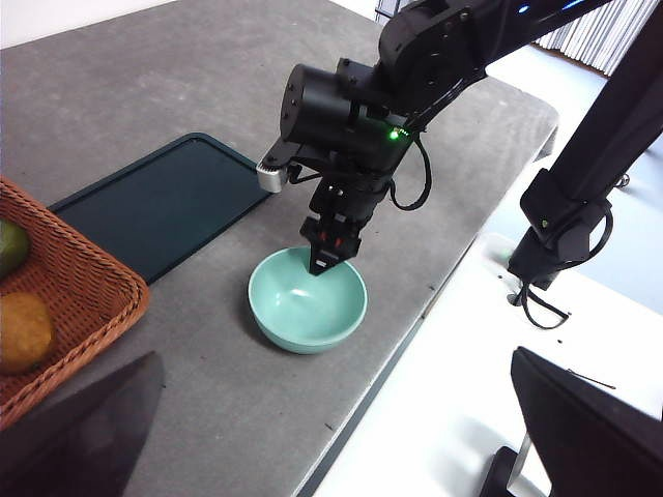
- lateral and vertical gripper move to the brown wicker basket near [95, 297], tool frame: Left 0.238 m, down 0.134 m
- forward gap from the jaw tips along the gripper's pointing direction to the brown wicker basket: 0.309 m
